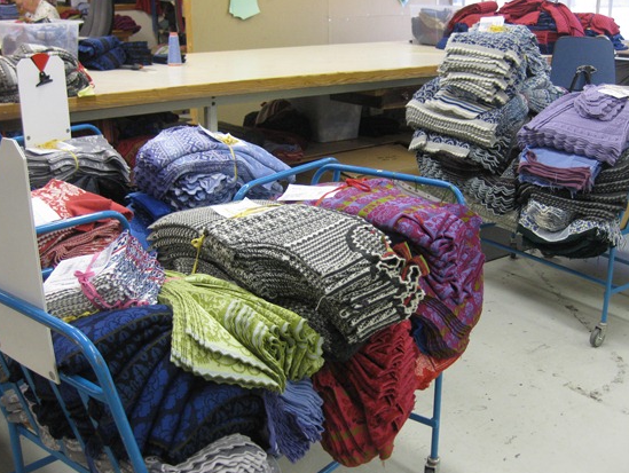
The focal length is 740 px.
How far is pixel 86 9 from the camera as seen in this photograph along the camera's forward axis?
6930mm

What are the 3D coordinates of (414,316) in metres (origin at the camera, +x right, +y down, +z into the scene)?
(0.23, 0.18, 1.70)

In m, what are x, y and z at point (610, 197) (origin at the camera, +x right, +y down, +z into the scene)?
(1.04, -0.14, 2.59)

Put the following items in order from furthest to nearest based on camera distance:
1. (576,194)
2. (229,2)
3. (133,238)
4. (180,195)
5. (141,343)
(229,2), (576,194), (180,195), (133,238), (141,343)

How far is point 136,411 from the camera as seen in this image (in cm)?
114

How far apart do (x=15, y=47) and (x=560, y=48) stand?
2573mm

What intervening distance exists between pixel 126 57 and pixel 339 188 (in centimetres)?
216

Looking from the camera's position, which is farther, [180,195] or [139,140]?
[139,140]

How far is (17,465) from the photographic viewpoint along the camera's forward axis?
1487 millimetres

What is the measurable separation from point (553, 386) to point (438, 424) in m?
0.74

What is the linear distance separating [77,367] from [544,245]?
6.64 ft

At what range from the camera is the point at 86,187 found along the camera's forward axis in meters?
2.13

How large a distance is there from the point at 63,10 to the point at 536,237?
5.81 meters

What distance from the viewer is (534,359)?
273cm

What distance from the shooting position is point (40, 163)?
2031 mm

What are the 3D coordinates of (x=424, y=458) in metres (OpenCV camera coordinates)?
(0.32, 0.65, 2.16)

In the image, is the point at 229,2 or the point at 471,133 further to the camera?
the point at 229,2

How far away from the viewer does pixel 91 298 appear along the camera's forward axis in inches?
50.8

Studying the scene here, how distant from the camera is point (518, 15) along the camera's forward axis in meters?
4.67

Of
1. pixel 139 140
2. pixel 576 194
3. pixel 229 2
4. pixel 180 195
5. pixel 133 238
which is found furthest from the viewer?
pixel 229 2

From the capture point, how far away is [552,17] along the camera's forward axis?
450cm

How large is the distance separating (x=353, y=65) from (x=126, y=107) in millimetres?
1357

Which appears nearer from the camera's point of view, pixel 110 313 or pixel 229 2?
pixel 110 313
